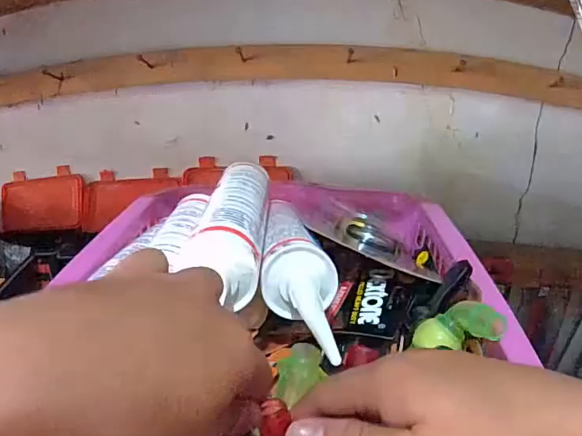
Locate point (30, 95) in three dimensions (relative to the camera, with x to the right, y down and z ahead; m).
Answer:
(-0.354, -0.188, 0.603)

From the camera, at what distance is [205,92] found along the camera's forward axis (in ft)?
1.990

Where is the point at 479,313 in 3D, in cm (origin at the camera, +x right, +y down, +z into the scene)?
(11.7, 5.5, 28.3)

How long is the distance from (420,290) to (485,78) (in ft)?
1.128

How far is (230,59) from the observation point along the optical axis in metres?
0.567

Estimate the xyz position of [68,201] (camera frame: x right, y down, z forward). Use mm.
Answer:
(-322, -35, 665)

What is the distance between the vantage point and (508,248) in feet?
2.264

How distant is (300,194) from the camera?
53.7cm

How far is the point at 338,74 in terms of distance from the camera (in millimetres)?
585

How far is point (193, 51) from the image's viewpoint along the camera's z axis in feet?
1.845

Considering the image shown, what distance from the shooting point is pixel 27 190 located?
26.20 inches

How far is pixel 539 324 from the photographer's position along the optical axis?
0.656 meters

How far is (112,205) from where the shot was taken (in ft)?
2.185
